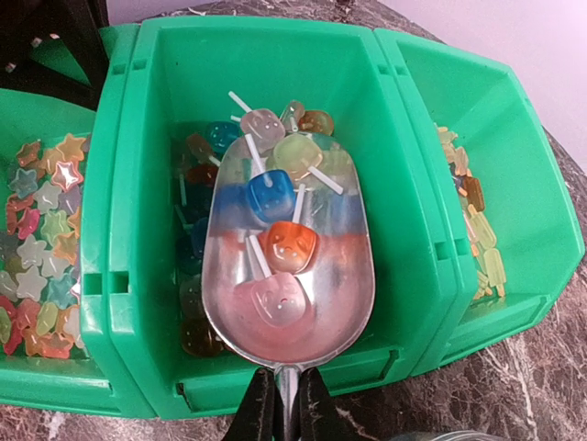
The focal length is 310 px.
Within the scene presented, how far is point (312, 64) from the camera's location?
15.6 cm

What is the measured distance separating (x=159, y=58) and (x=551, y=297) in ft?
0.86

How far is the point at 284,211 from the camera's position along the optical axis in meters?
0.11

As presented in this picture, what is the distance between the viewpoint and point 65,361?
12.2 cm

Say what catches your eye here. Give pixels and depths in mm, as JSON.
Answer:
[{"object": "shiny metal scoop", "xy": [344, 294], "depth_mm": 102}, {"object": "bright green plastic bins", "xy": [119, 184], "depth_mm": 95}]

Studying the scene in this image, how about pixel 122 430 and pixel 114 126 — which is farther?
pixel 122 430

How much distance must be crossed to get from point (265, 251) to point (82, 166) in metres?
0.14

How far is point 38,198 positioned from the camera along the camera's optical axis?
155 millimetres

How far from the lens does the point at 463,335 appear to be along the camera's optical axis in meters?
0.14

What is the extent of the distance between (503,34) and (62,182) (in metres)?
0.58

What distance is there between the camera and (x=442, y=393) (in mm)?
158

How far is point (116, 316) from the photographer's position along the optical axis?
82mm

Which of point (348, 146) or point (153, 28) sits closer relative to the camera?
point (153, 28)

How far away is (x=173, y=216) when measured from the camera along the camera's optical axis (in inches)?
6.33

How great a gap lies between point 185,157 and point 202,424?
14.9 centimetres

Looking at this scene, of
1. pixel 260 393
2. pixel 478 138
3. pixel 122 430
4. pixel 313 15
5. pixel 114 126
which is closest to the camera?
pixel 260 393

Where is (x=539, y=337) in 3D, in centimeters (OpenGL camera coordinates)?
(20.2, -9.2, -18.1)

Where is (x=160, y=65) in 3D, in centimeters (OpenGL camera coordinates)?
(-6.0, 7.4, -13.1)
